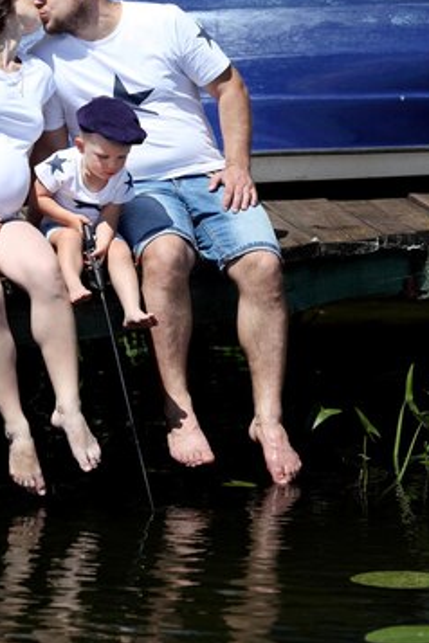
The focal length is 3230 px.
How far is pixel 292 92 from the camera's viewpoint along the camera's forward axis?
13.5 meters

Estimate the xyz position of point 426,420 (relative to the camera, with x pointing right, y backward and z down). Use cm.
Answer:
(75, -1146, 35)

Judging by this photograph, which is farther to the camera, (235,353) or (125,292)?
(235,353)

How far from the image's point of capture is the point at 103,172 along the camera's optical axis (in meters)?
10.4

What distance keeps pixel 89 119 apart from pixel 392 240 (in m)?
1.73

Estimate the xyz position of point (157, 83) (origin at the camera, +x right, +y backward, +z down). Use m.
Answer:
(-0.20, -11.11, -0.82)

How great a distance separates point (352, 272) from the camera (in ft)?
38.0

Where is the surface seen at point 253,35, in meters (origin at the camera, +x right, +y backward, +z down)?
(0.17, -13.74, -1.22)

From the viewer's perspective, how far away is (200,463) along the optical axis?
10.4 meters

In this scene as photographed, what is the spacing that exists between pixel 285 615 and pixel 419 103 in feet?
17.8

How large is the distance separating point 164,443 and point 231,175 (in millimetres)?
1431

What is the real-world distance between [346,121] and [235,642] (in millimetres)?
5535

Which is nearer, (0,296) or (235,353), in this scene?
(0,296)

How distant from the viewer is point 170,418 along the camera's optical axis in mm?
10500

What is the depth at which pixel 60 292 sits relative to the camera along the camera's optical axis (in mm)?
10085

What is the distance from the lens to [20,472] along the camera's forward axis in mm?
9941

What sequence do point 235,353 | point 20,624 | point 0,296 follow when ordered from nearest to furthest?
point 20,624
point 0,296
point 235,353

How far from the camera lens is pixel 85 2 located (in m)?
11.1

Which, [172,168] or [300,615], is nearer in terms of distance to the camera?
[300,615]

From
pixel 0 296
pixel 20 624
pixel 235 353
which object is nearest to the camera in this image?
pixel 20 624

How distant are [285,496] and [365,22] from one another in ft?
12.6

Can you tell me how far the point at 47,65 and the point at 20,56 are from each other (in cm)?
10

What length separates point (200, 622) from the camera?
8.46m
